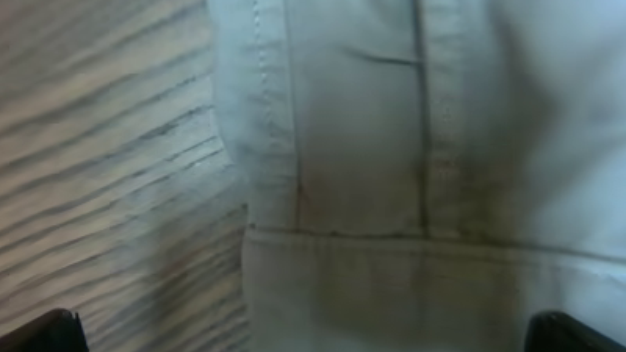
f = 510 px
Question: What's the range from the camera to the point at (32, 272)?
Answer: 15.2cm.

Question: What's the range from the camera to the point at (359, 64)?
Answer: 14.6cm.

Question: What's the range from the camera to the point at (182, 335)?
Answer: 15.5cm.

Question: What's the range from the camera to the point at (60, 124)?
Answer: 14.7cm.

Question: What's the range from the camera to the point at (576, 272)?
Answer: 14.7cm.

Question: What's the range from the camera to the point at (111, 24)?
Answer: 14.5cm.

